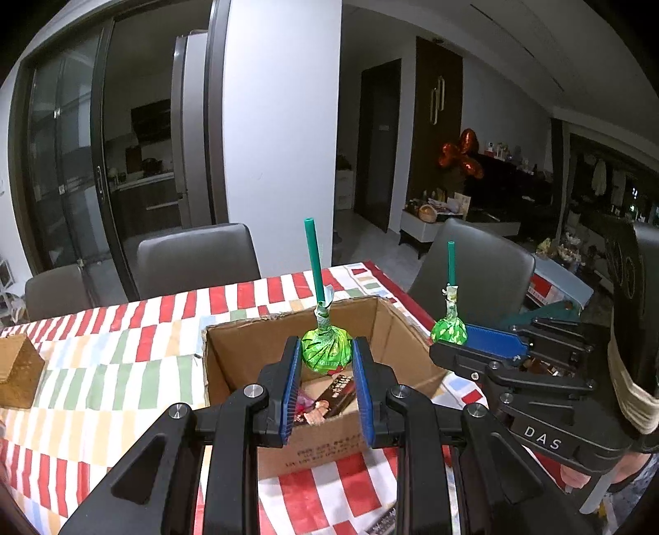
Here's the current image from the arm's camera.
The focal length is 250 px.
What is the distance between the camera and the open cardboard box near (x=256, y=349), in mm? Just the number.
303
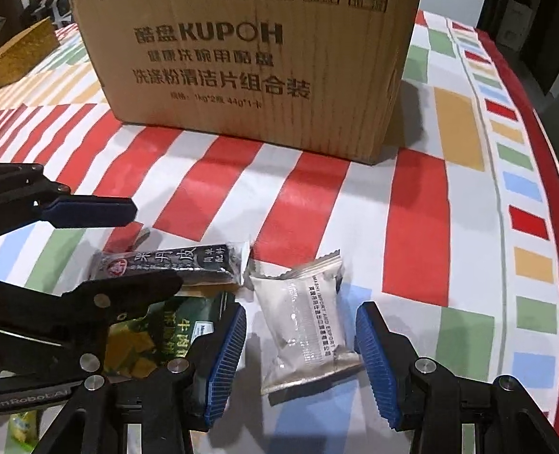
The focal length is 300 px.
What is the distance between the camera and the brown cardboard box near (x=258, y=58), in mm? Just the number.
145
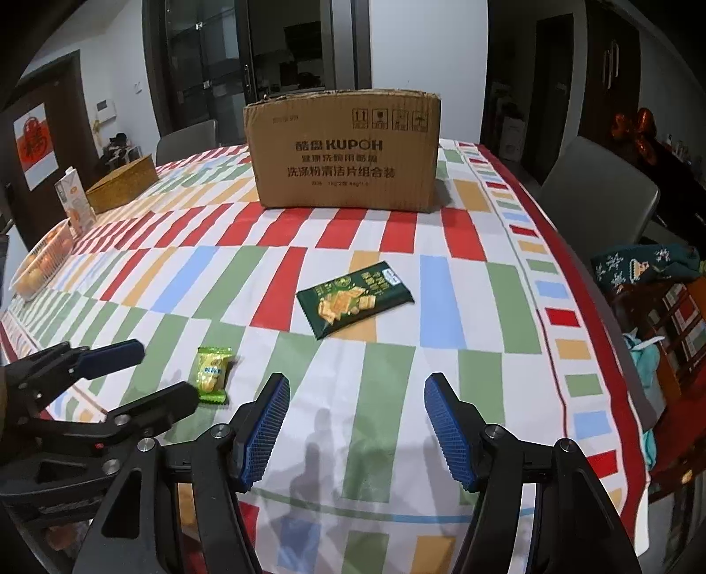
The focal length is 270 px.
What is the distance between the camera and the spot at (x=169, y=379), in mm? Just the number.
181
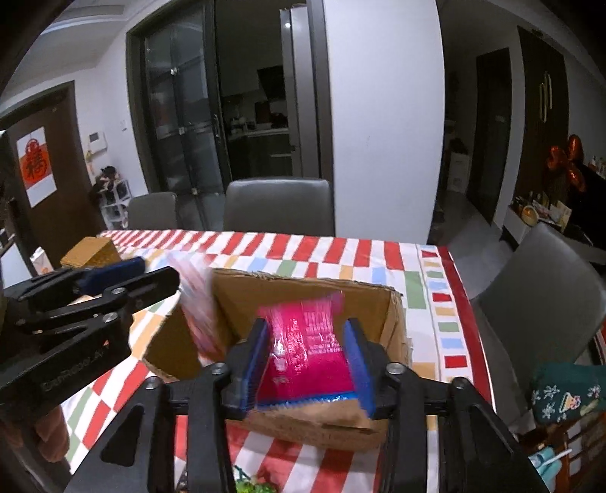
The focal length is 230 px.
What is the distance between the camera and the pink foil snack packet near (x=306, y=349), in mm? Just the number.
105
